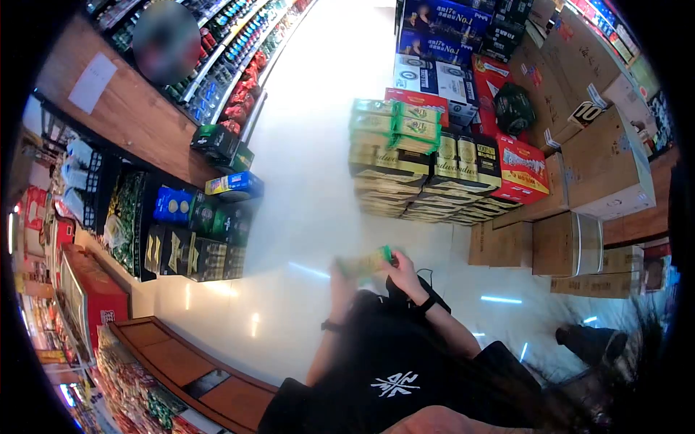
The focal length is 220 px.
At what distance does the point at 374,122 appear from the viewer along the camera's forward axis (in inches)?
24.34

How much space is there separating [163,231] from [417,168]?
1.233 meters

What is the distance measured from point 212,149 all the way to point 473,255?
1.926m

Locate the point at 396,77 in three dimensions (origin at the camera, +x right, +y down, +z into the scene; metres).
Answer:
(0.224, -0.644, 0.856)

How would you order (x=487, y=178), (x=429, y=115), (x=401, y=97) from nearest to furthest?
(x=429, y=115)
(x=487, y=178)
(x=401, y=97)

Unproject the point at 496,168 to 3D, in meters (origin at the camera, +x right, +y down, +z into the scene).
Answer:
(0.544, -0.180, 0.667)

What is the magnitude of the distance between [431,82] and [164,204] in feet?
4.810

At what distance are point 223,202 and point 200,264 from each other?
48.8 cm

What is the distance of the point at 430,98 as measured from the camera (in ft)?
2.724

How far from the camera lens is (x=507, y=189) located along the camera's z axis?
688 mm

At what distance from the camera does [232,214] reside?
1.391 m

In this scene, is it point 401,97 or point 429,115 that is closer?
point 429,115

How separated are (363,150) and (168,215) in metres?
1.063

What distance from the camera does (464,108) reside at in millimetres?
827

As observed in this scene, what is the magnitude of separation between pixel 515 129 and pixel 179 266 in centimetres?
178.0

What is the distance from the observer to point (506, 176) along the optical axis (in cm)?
65.8

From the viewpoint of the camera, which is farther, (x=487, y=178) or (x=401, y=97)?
(x=401, y=97)

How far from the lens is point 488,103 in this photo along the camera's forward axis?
797 mm

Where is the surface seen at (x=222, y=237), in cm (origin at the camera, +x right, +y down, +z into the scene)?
(-85.0, 13.8, 133.7)

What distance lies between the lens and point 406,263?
1.746ft

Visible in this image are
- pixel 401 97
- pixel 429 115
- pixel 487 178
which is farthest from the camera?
pixel 401 97

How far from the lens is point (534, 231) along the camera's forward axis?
774 millimetres
